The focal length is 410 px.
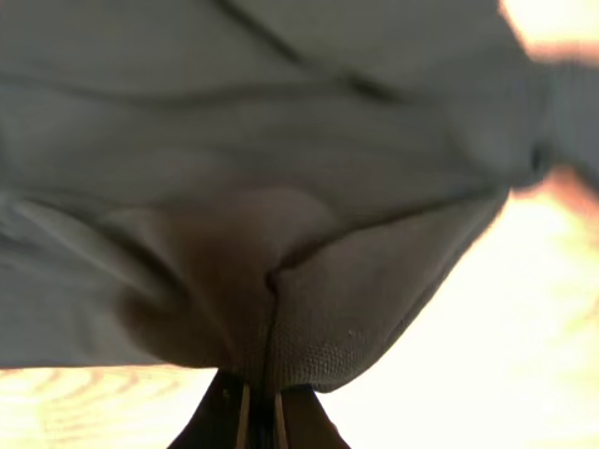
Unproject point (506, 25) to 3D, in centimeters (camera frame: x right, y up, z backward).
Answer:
(14.9, 14.5, -30.6)

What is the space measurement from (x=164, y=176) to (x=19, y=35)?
0.148m

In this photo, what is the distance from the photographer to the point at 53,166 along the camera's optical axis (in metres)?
0.286

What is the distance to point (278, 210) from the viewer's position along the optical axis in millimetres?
301

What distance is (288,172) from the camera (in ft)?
0.980

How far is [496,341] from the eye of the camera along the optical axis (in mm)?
326

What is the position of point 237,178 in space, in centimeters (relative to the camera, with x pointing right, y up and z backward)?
(-4.6, 3.4, -29.6)

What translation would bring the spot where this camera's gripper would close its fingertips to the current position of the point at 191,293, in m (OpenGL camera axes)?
(-0.072, -0.018, -0.203)

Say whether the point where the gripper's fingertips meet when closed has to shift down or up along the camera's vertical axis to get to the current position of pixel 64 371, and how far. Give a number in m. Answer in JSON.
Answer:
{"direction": "down", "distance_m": 0.082}

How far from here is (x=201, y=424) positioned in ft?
0.194

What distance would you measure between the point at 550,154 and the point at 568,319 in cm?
12.9

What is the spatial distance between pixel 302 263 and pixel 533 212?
17.9 centimetres

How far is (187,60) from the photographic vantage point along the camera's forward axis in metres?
0.288

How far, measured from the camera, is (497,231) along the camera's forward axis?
321mm

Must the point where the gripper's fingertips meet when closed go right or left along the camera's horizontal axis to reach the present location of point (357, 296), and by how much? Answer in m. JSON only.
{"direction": "right", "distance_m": 0.052}

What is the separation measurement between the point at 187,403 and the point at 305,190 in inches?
7.50

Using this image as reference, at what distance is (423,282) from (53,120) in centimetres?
30.1

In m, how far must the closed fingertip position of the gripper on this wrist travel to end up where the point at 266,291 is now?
0.211

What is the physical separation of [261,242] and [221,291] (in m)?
0.047

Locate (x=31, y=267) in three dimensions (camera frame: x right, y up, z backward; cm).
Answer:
(-20.4, -3.3, -29.0)

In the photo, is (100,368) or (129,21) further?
(100,368)

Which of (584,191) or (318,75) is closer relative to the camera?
(318,75)

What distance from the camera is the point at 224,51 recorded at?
0.291 m

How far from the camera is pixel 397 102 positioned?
304 millimetres

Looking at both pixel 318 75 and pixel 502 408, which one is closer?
pixel 318 75
